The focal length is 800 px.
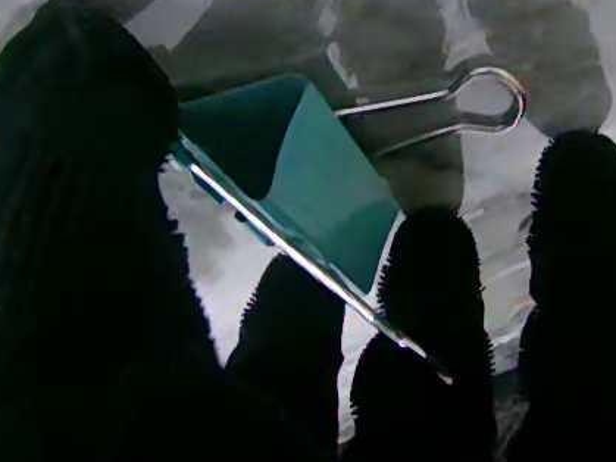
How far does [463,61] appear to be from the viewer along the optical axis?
4.87 inches

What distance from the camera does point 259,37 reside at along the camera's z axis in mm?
118

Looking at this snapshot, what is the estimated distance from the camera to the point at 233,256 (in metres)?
0.18

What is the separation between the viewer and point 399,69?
126 mm

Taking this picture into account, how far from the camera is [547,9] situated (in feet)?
0.37

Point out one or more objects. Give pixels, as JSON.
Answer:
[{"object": "teal binder clip", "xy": [293, 175]}]

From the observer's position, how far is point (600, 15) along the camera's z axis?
114mm

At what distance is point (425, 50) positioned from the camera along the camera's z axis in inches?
4.77

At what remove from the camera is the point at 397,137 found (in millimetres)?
144
